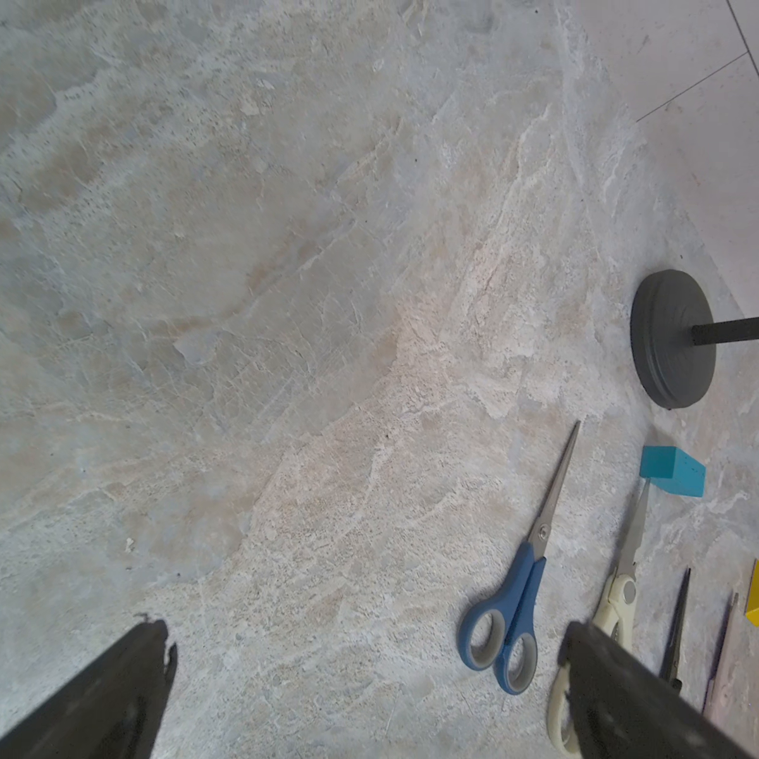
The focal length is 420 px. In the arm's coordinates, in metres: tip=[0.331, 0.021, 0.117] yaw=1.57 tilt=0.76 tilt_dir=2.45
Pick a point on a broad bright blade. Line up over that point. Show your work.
Broad bright blade: at (632, 544)
Spot straight below the gripper: (243, 540)
Error right in the picture: about 0.289 m
Error up in the picture: about -0.035 m
Picture right, in the arm's axes = (cos(yaw), sin(yaw)) = (cos(1.57), sin(1.57)) = (0.001, 1.000)
Picture up, in the arm's axes = (-sin(yaw), cos(yaw)) = (-1.000, 0.001)
Move = error right * picture right + error up * picture up = 0.289 * (0.001, 1.000) + (-0.035) * (-1.000, 0.001) = (0.035, 0.289) m
Goal = tip + move = (0.331, 0.021) + (0.035, 0.289) = (0.366, 0.310) m
Length of the move = sqrt(0.035^2 + 0.289^2) = 0.291 m
Lined up before the move (within 0.02 m)? 0.291 >= 0.02, so no
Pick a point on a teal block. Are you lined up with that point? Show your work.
Teal block: at (670, 467)
Spot straight below the gripper: (243, 540)
Error right in the picture: about 0.316 m
Error up in the picture: about 0.018 m
Picture right, in the arm's axes = (cos(yaw), sin(yaw)) = (cos(1.57), sin(1.57)) = (0.001, 1.000)
Picture up, in the arm's axes = (-sin(yaw), cos(yaw)) = (-1.000, 0.001)
Move = error right * picture right + error up * picture up = 0.316 * (0.001, 1.000) + 0.018 * (-1.000, 0.001) = (-0.018, 0.316) m
Goal = tip + move = (0.331, 0.021) + (-0.018, 0.316) = (0.313, 0.337) m
Length of the move = sqrt((-0.018)^2 + 0.316^2) = 0.317 m
Lined up (within 0.02 m)? 0.317 >= 0.02, so no
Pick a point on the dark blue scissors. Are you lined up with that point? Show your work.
Dark blue scissors: at (509, 607)
Spot straight below the gripper: (243, 540)
Error right in the picture: about 0.155 m
Error up in the picture: about -0.053 m
Picture right, in the arm's axes = (cos(yaw), sin(yaw)) = (cos(1.57), sin(1.57)) = (0.001, 1.000)
Picture up, in the arm's axes = (-sin(yaw), cos(yaw)) = (-1.000, 0.001)
Move = error right * picture right + error up * picture up = 0.155 * (0.001, 1.000) + (-0.053) * (-1.000, 0.001) = (0.053, 0.155) m
Goal = tip + move = (0.331, 0.021) + (0.053, 0.155) = (0.384, 0.176) m
Length of the move = sqrt(0.053^2 + 0.155^2) = 0.164 m
Lined up (within 0.02 m)? 0.164 >= 0.02, so no
